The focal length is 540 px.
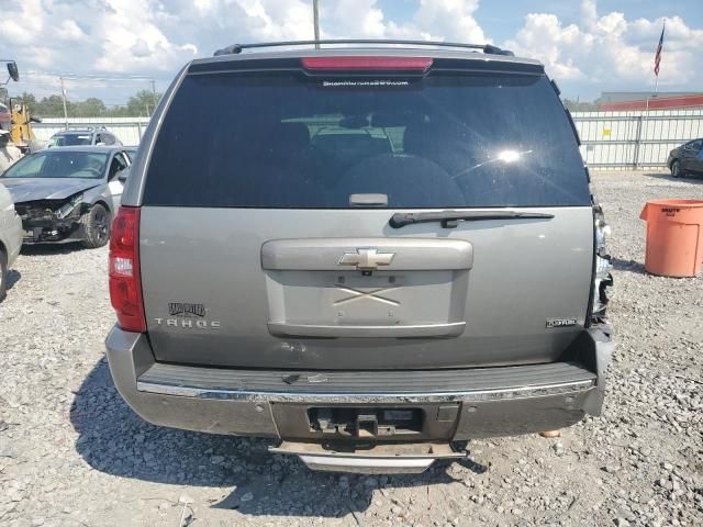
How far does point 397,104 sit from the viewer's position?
2445 mm

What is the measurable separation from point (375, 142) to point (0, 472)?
9.06 ft

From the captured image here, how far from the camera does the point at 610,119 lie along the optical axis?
80.8 ft

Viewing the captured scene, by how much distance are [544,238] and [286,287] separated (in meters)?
1.11

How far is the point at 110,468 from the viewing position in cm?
310

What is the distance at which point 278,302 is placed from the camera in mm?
2293

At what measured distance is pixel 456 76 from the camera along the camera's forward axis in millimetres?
2451

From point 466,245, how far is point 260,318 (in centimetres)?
92

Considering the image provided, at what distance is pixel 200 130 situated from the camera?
2.43 meters

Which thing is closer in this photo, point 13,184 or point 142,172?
point 142,172

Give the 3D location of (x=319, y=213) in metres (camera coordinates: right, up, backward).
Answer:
(-0.14, 0.21, -2.26)

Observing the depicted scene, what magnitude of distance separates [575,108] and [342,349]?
104 feet

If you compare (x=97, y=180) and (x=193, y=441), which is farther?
(x=97, y=180)

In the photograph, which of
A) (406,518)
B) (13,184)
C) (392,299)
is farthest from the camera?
(13,184)

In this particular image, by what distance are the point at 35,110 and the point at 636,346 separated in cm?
3503

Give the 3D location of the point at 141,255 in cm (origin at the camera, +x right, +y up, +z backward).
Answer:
(-90, 4, -232)

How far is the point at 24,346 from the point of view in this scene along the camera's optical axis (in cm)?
487

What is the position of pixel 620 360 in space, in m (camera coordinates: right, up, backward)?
(2.23, -0.81, -4.47)

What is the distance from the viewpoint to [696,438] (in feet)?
10.9

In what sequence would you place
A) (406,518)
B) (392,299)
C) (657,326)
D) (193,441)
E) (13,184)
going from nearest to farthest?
(392,299) → (406,518) → (193,441) → (657,326) → (13,184)

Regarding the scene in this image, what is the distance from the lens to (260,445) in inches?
131

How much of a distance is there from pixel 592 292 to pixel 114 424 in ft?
9.91

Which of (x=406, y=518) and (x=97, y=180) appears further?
(x=97, y=180)
